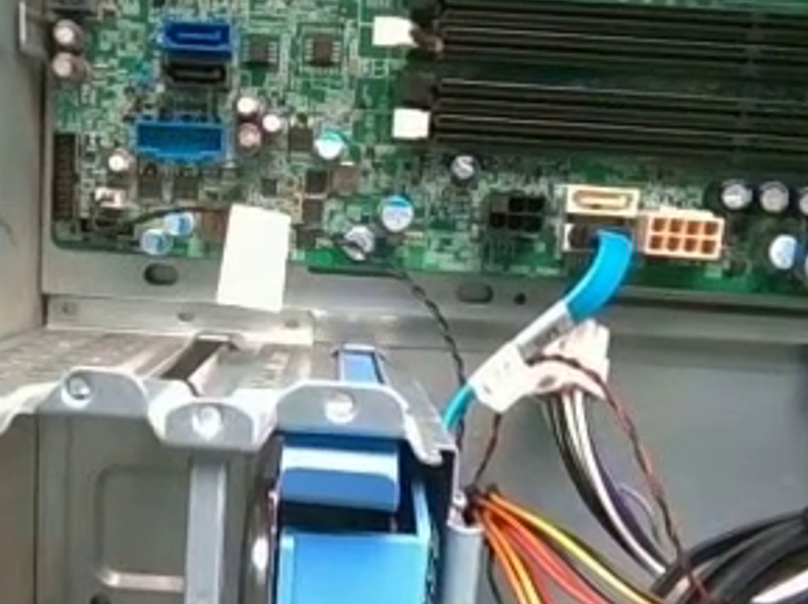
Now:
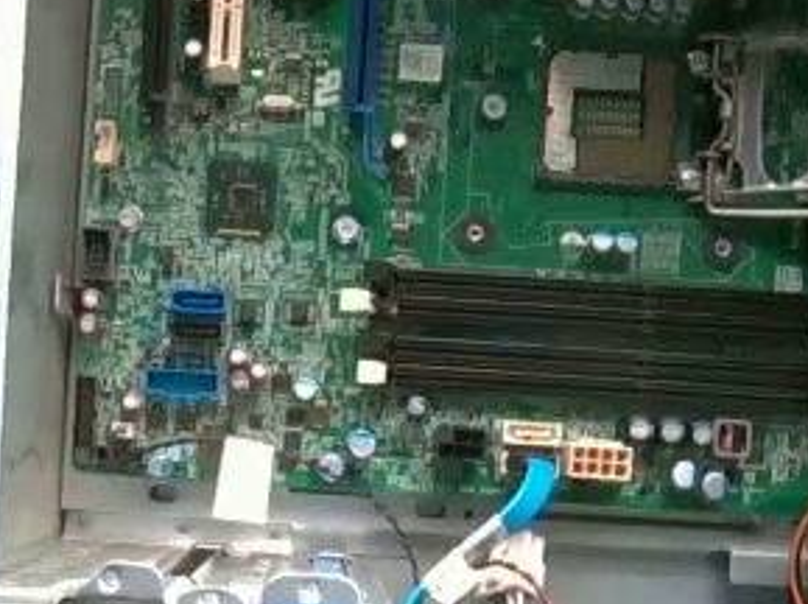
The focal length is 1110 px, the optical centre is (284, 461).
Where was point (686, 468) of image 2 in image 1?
[786, 244]
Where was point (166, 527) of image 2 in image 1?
[164, 314]
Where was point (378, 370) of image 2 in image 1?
[419, 121]
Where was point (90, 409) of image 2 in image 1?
[71, 173]
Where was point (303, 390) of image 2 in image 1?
[326, 147]
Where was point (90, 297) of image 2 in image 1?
[65, 32]
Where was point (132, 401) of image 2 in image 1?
[120, 162]
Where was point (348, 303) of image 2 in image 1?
[382, 36]
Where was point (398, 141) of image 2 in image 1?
out of view
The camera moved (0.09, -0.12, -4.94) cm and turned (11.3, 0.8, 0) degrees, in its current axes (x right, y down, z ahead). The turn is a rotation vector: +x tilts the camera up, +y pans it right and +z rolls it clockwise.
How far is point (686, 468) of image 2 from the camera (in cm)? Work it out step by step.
Same point in image 1: (786, 244)
Lens distortion: small
Corrected for the turn = (786, 244) rotated by (-11.3, -0.8, 0) degrees = (758, 466)
Parallax in x = 758 - 686 = 72 px
Pixels from centre = 758 - 284 = 474 px
Depth = (focal length · move right - pixels from centre · move ahead) / parallax = (1110 · 0.09 - 474 · (-4.94)) / 72 = (99.9 - (-2341.56)) / 72 = 2441.46 / 72 = 33.9 cm
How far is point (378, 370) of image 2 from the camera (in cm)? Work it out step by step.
Same point in image 1: (419, 121)
Lens distortion: small
Corrected for the turn = (419, 121) rotated by (-11.3, -0.8, 0) degrees = (398, 350)
Parallax in x = 398 - 378 = 20 px
Pixels from centre = 398 - 284 = 114 px
Depth = (focal length · move right - pixels from centre · move ahead) / parallax = (1110 · 0.09 - 114 · (-4.94)) / 20 = (99.9 - (-563.16)) / 20 = 663.06 / 20 = 33.2 cm
